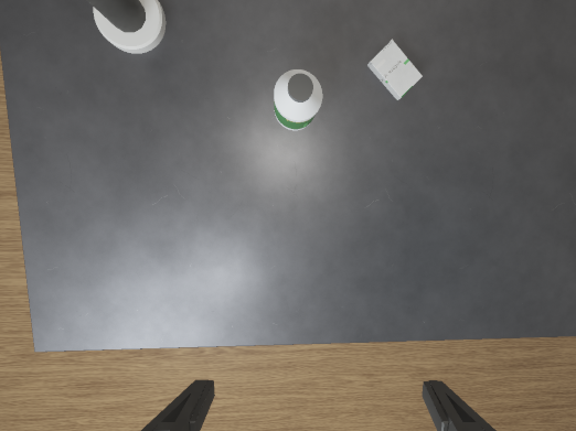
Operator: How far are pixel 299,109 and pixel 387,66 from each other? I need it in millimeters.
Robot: roughly 189 mm
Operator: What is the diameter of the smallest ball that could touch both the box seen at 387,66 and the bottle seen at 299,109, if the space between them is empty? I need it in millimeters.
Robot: roughly 100 mm
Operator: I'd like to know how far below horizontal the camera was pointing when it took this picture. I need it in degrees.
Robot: roughly 84°
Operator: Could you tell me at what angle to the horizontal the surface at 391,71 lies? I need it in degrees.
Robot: roughly 0°
